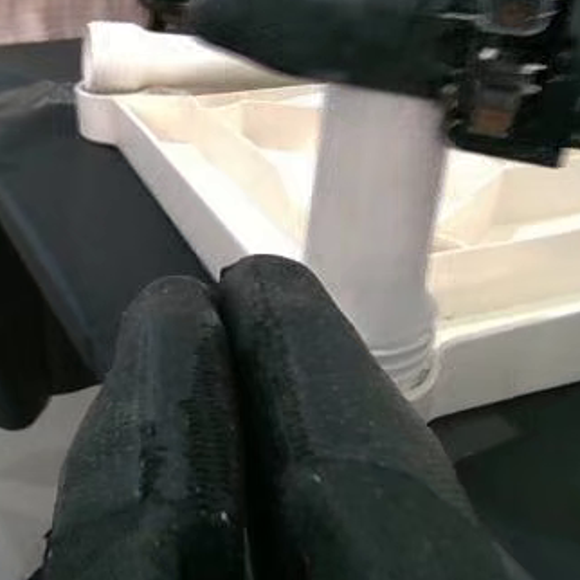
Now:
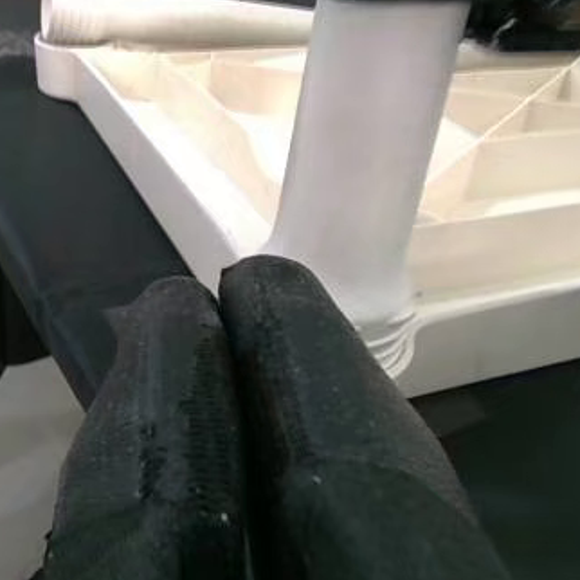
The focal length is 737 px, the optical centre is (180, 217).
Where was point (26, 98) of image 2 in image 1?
[68, 143]
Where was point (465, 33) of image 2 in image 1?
moved
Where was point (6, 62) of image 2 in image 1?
[48, 110]
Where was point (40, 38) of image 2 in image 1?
[81, 87]
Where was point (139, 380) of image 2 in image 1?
on the gripper
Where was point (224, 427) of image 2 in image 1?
on the gripper
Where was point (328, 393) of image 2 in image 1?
on the gripper
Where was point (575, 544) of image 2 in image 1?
out of view
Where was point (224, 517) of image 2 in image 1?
on the gripper
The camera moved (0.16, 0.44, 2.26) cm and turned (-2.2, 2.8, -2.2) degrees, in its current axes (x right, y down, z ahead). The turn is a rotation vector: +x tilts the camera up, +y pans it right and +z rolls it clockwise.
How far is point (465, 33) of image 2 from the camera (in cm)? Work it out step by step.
Same point in image 1: it moved, so can't triangulate
Estimated depth: about 18.6 cm
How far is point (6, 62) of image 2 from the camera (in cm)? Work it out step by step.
Same point in image 1: (48, 110)
Lens distortion: small
Corrected for the turn = (48, 110) rotated by (2.2, -2.8, 2.2) degrees = (14, 74)
Disparity in y = 74 - 62 = 12 px
Pixels from centre = 74 - 217 = -143 px
Depth = (focal length * move down - pixels from centre * move ahead) / disparity = (737 * 0.44 - (-143) * 2.26) / 12 = (324.28 - (-323.18)) / 12 = 647.46 / 12 = 54.0 cm
